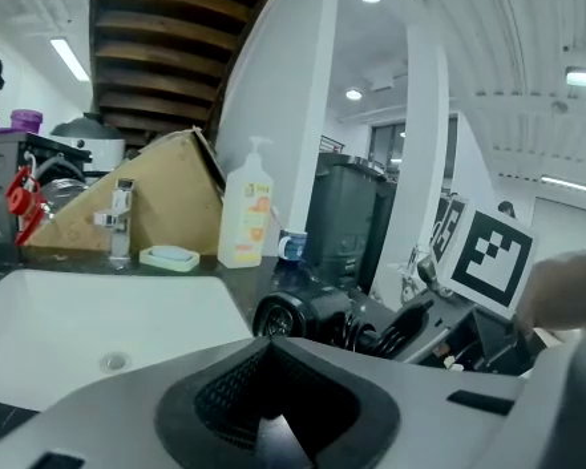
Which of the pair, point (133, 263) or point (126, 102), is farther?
point (126, 102)

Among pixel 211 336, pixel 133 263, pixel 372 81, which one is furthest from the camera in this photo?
pixel 372 81

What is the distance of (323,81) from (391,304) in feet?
3.673

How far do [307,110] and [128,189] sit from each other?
2.572 feet

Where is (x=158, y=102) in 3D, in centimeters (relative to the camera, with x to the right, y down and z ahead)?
(-134.3, -138.0, 157.7)

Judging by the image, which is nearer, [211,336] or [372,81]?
[211,336]

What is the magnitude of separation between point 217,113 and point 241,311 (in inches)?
92.40

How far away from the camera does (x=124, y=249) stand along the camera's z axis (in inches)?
13.34

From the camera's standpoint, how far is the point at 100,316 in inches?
7.24

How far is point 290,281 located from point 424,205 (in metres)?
1.160

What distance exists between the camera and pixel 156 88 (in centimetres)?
137.7

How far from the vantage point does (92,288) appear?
230mm

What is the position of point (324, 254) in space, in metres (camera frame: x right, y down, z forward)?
(0.179, 0.111, 1.117)

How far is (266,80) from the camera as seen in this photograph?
1.185 m

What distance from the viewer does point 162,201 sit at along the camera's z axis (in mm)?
398

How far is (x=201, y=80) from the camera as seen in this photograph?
1.553 m

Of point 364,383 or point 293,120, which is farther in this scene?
point 293,120

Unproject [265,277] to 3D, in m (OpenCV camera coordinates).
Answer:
(-0.062, 0.096, 0.441)

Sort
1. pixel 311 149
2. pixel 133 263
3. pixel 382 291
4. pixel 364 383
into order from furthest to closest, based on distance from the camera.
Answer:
pixel 382 291
pixel 311 149
pixel 133 263
pixel 364 383

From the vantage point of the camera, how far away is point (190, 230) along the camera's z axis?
0.454 metres

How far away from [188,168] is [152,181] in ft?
0.283

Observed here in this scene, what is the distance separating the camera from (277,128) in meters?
1.028

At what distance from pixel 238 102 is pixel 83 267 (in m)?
1.903
